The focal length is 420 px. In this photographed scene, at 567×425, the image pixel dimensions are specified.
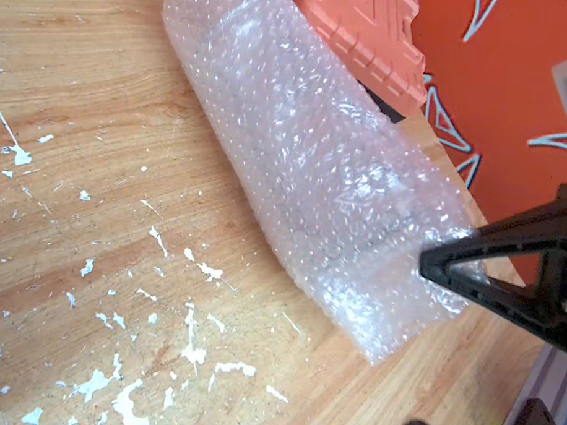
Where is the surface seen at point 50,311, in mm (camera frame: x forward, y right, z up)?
(204, -125, -50)

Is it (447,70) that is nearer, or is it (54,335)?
(54,335)

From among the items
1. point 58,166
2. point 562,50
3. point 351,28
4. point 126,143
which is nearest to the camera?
point 58,166

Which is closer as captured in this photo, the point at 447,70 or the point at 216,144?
the point at 216,144

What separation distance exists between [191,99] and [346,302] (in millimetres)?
191

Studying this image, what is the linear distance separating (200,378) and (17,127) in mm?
183

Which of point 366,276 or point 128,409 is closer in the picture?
point 128,409

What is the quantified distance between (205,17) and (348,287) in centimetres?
19.9

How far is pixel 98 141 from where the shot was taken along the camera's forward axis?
263 mm

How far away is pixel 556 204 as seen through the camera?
25.3cm

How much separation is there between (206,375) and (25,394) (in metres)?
0.105

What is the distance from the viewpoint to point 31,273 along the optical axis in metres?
0.204

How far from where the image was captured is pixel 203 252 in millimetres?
287

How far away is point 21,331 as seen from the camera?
0.191m

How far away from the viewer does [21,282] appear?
0.653 feet

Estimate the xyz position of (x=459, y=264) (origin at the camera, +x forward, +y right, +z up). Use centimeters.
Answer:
(27.0, 9.8, -2.8)

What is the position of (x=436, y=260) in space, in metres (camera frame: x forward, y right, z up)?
(0.267, 0.085, -0.026)

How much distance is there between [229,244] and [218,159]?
67mm

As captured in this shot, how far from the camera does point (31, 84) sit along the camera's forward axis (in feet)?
0.800

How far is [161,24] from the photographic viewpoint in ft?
1.140

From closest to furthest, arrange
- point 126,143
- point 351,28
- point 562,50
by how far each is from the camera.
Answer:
1. point 126,143
2. point 351,28
3. point 562,50

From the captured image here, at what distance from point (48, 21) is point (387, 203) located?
0.261 meters

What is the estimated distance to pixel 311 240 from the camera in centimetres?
28.4
